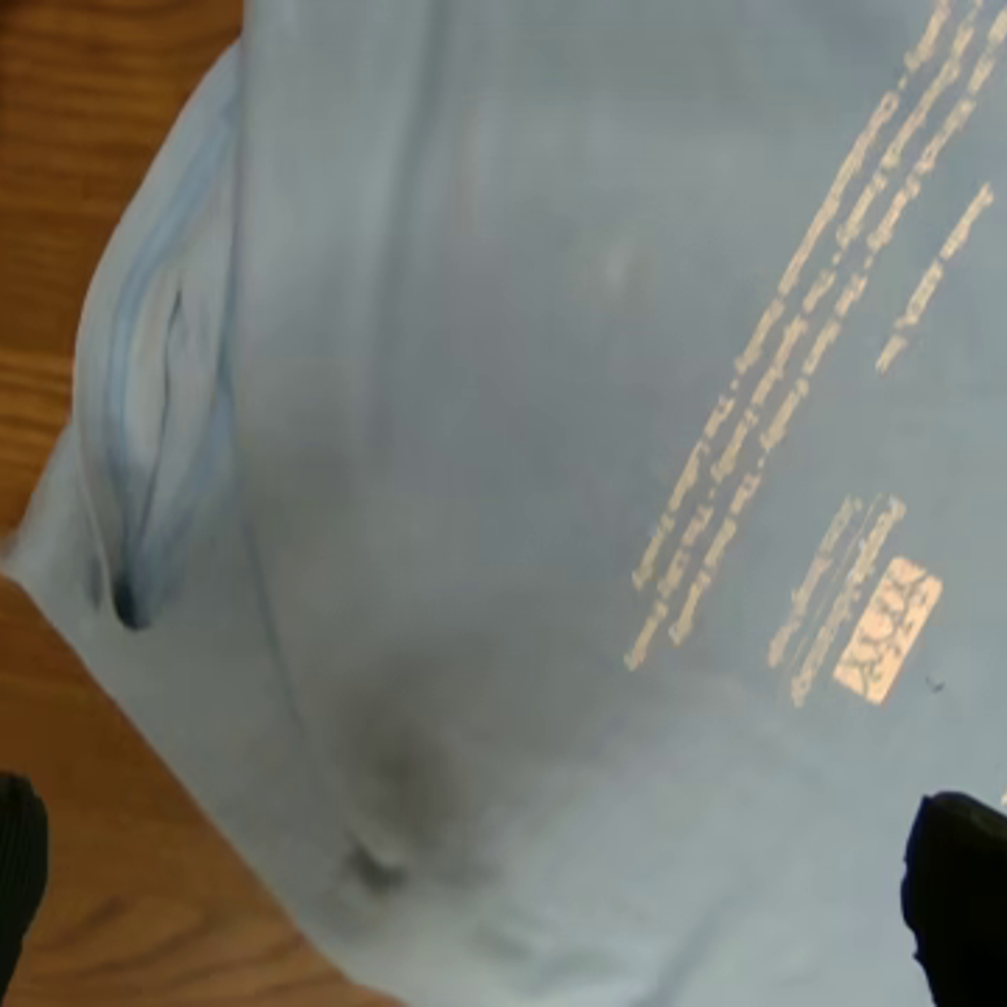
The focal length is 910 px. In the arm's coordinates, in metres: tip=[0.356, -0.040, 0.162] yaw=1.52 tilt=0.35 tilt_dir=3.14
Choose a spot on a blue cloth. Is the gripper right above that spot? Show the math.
Blue cloth: at (711, 465)
Spot straight below the gripper: (488, 559)
Offset right in the picture ≈ 0.064 m
Offset up in the picture ≈ 0.028 m
Picture right, in the arm's axes = (cos(yaw), sin(yaw)) = (cos(1.52), sin(1.52)) = (0.051, 0.999)
Picture up, in the arm's axes = (-sin(yaw), cos(yaw)) = (-0.999, 0.051)
Move = offset right × picture right + offset up × picture up = 0.064 × (0.051, 0.999) + 0.028 × (-0.999, 0.051) = (-0.025, 0.065) m
Goal = tip + move = (0.356, -0.040) + (-0.025, 0.065) = (0.331, 0.025) m
Length of the move = √((-0.025)² + 0.065²) = 0.070 m
Lined up (within 0.02 m)? 0.070 ≥ 0.02, so no
